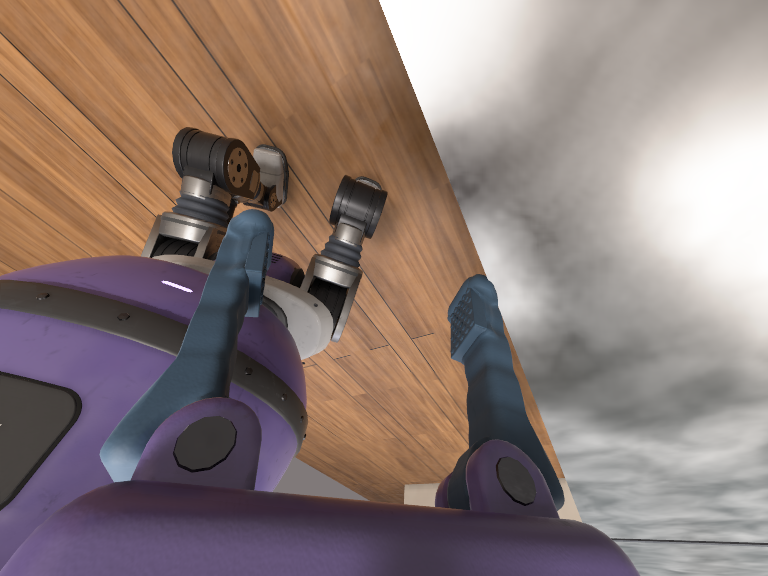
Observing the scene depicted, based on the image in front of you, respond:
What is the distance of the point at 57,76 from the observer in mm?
847

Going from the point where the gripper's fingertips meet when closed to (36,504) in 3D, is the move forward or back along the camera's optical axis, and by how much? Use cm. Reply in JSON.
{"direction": "forward", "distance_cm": 3.7}

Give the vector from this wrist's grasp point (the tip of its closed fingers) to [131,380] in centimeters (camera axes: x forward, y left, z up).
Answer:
(8.8, 19.9, -8.4)

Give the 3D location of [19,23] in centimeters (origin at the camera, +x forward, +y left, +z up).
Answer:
(77.2, 102.4, 74.3)

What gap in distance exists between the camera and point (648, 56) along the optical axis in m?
0.077

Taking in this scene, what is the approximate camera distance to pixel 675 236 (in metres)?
0.108

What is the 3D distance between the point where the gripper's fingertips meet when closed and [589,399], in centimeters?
17.5

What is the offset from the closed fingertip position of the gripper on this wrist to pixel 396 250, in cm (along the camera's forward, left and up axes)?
(98.7, -5.8, 14.4)

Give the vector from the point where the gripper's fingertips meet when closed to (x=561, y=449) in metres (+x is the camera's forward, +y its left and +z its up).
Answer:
(0.102, -0.160, -0.149)

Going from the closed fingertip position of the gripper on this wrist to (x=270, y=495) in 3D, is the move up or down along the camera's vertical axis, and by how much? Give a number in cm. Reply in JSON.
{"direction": "down", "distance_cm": 3.8}

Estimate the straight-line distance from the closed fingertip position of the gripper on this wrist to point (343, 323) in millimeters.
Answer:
504

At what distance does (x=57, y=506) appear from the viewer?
176mm

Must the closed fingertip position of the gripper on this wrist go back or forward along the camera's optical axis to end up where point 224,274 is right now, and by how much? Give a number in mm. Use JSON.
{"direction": "back", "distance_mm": 49}

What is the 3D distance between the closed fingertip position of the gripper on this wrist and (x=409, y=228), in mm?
949

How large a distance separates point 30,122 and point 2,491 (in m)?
1.433

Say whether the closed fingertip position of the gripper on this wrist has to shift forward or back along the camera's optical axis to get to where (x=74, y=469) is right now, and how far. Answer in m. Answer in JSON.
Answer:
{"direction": "forward", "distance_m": 0.051}

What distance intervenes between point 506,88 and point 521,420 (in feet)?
0.325

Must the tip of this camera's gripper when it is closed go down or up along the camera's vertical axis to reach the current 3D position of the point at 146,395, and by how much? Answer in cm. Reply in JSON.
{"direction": "down", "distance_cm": 3.0}

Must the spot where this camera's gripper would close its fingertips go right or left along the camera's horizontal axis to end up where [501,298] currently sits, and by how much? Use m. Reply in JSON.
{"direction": "right", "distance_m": 0.065}

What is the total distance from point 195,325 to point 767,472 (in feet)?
1.376
